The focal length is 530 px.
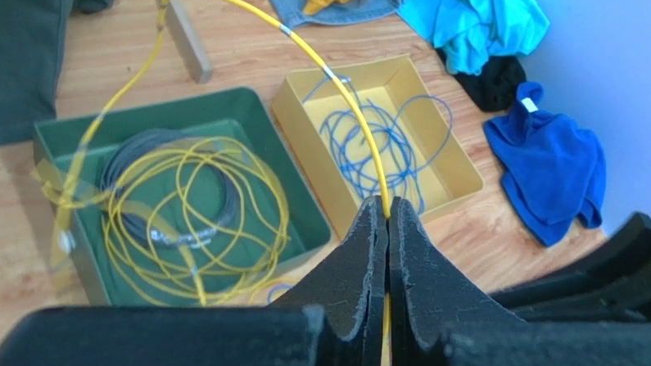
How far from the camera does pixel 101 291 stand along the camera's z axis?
407 mm

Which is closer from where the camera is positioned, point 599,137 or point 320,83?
point 320,83

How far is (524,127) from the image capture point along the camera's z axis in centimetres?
73.8

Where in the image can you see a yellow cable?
[333, 79]

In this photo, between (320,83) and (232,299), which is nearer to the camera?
(232,299)

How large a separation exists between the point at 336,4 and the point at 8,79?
409 mm

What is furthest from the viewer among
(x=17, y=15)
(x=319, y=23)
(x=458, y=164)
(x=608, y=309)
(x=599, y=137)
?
(x=599, y=137)

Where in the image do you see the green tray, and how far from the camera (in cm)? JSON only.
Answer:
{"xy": [149, 113], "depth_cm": 50.3}

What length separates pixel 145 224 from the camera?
19.40 inches

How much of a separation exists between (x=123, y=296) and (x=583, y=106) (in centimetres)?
68.9

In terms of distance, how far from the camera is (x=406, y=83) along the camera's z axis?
67.7cm

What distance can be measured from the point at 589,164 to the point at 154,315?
0.78m

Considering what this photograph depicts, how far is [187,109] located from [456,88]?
16.32 inches

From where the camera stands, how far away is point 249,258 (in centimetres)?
52.5

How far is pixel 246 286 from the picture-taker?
0.51 m

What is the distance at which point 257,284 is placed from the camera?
1.681ft

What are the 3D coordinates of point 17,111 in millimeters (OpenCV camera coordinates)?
(-265, -63, 491)

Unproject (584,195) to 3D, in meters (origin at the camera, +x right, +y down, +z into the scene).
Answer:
(0.361, 0.018, 0.706)

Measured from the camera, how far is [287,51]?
67.0cm
